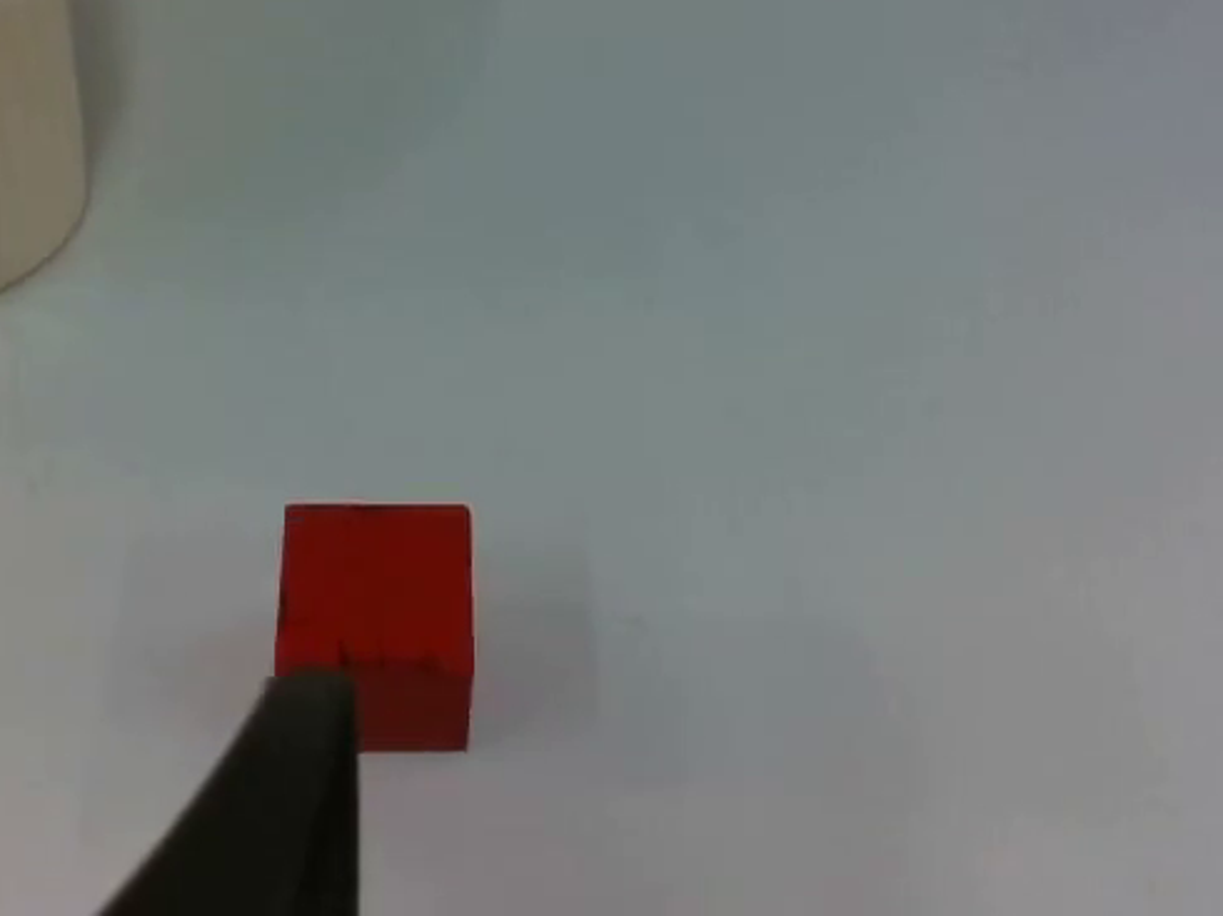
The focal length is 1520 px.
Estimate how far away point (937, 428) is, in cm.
48.5
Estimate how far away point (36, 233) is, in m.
0.51
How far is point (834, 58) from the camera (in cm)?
60.1
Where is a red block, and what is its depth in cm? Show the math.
Location: (378, 577)
Edge pixels: (374, 505), (374, 750)
Apparent size = 750 - 505 = 245 px
Real size ≈ 6.6 cm
Distance from the camera = focal length · real size / apparent size = 1520 · 6.6 / 245 = 40.9 cm
